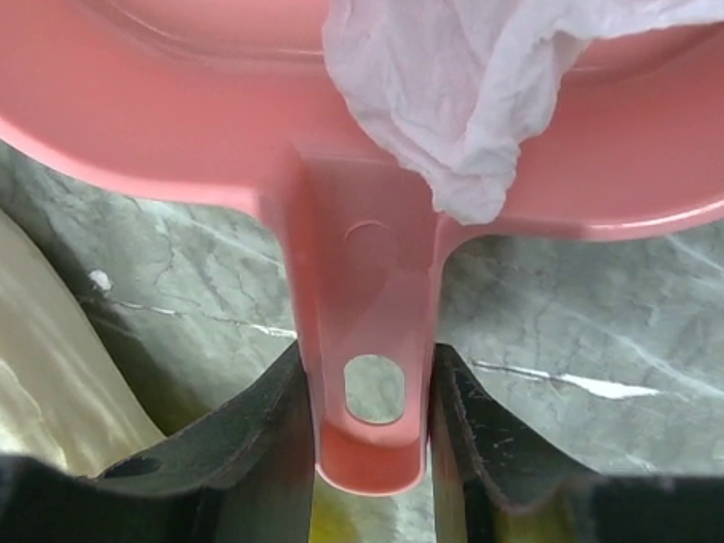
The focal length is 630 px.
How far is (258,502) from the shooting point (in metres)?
0.077

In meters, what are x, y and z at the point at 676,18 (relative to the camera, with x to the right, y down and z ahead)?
(0.042, -0.034, 0.080)

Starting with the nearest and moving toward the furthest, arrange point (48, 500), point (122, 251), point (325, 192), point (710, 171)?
point (48, 500) < point (710, 171) < point (325, 192) < point (122, 251)

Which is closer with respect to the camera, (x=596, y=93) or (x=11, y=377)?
(x=596, y=93)

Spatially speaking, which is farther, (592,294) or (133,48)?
(592,294)

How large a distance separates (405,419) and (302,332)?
0.035 m

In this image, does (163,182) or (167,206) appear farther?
(167,206)

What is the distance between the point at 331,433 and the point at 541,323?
0.186 ft

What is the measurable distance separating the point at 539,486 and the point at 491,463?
0.010 meters

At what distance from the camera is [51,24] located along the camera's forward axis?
10.8 cm

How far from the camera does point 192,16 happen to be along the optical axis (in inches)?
4.47

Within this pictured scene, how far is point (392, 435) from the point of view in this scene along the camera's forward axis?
138 millimetres

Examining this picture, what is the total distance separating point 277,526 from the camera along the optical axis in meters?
0.088

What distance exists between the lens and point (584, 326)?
0.148 m

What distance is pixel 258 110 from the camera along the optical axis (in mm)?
108

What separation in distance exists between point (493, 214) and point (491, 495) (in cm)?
4.3

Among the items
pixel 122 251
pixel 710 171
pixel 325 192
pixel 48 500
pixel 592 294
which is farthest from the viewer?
pixel 122 251

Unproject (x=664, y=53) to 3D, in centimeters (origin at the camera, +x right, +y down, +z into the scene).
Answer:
(5.0, -3.6, 9.9)

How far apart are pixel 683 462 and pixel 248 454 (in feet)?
0.473

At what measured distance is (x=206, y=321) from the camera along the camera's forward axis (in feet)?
0.581

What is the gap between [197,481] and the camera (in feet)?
0.235

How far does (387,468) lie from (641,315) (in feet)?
0.225

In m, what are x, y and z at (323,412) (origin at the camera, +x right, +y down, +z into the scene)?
(-0.008, 0.031, 0.136)
